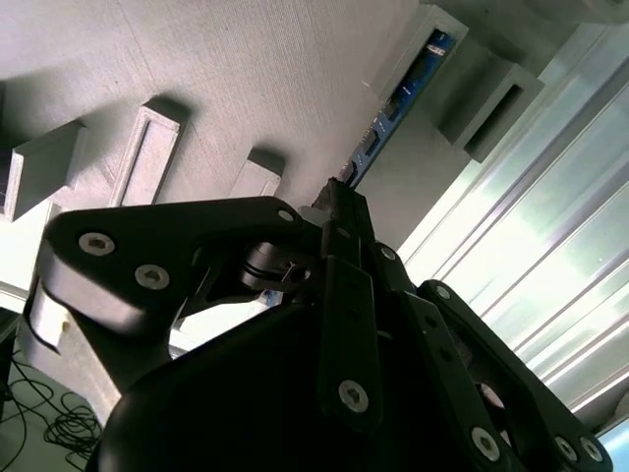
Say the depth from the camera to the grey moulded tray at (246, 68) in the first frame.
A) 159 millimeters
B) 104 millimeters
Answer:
A)
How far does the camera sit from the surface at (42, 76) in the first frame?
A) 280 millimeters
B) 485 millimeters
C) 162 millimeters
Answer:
C)
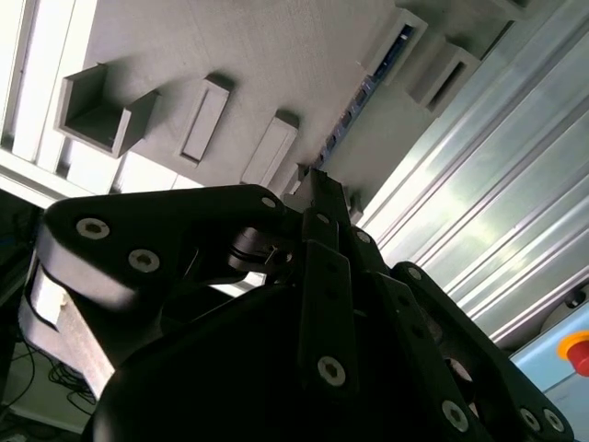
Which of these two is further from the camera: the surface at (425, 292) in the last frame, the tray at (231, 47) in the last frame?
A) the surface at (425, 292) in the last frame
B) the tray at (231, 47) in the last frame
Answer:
B)
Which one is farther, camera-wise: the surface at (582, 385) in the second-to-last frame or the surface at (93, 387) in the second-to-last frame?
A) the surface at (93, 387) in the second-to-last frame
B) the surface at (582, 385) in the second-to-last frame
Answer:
B)
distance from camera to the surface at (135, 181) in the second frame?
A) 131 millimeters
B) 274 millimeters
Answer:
B)
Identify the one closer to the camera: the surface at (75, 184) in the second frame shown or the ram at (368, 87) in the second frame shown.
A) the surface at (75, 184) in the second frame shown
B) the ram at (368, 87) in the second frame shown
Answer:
B)
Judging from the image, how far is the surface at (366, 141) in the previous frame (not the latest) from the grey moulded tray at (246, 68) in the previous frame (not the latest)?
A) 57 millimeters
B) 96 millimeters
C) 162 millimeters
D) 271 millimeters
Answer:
A)
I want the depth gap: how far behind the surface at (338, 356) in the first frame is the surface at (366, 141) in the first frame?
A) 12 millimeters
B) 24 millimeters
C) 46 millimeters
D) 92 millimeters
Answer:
D)
